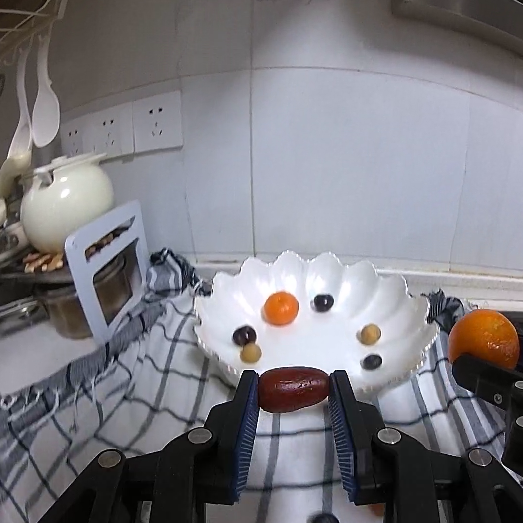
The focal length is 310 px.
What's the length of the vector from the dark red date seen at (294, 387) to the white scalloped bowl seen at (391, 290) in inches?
13.2
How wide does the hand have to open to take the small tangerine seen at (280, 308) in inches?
1.8
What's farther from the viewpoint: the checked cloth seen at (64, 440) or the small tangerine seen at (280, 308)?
small tangerine
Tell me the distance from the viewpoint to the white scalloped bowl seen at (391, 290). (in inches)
16.3
